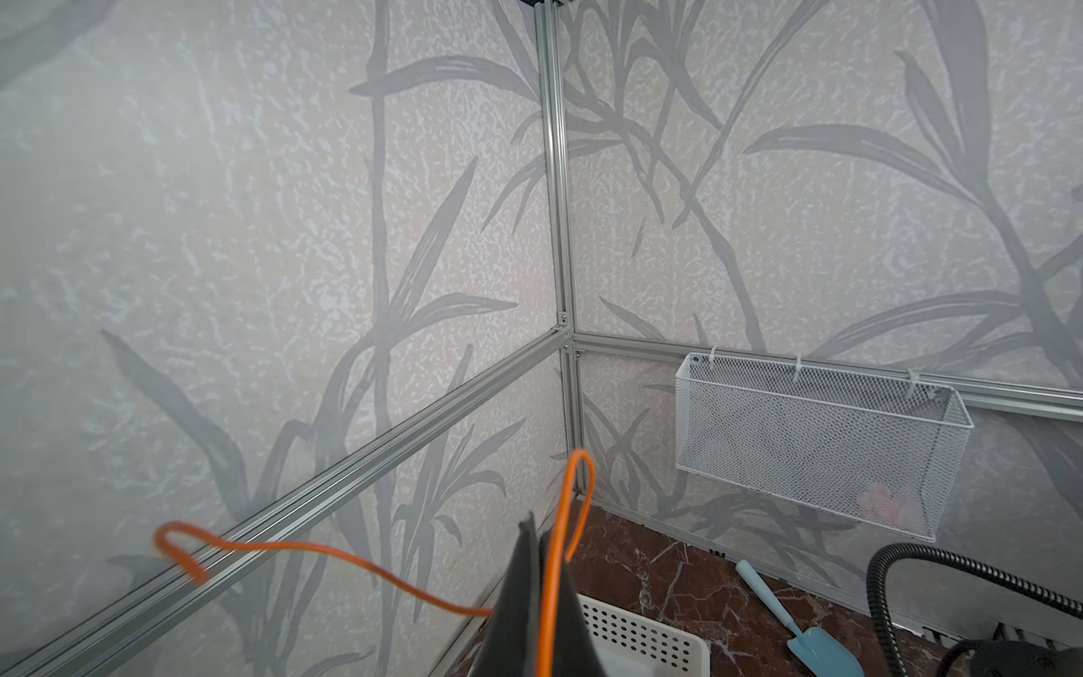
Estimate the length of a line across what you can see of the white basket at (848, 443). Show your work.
Real size ~ 20.2 cm
Edges: (795, 502), (834, 368)
Apparent size = sqrt((834 - 795)**2 + (502 - 368)**2) = 140 px
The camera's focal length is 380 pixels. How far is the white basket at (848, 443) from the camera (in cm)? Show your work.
Distance = focal length * real size / apparent size = 380 * 20.2 / 140 = 54.8 cm
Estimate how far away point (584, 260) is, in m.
0.791
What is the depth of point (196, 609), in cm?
32.4
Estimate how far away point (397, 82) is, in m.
0.465
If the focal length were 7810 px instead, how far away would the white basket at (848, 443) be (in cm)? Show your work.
Distance = focal length * real size / apparent size = 7810 * 20.2 / 140 = 1126.9 cm
